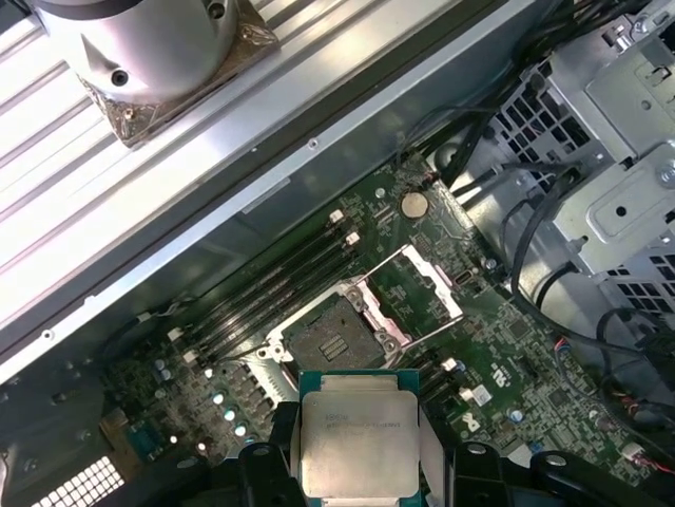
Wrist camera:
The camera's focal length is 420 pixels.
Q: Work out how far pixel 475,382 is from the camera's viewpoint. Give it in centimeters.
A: 31.4
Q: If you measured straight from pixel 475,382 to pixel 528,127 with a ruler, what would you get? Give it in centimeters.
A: 19.0
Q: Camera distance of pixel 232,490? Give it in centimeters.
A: 10.2
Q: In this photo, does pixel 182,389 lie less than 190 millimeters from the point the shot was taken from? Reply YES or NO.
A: NO.
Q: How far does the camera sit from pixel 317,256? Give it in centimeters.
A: 32.2
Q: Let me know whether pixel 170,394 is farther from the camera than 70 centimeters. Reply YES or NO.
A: NO.
